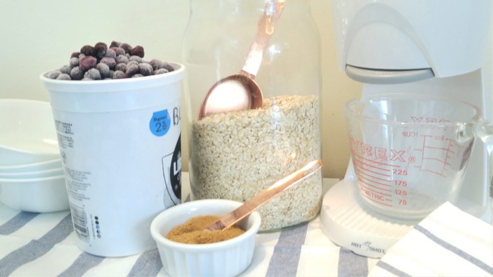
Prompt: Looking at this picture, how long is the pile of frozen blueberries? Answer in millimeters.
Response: 95

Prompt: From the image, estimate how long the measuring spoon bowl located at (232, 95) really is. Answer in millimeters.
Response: 51

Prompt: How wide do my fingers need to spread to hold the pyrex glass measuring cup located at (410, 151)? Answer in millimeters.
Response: 113

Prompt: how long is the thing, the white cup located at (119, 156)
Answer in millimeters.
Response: 133

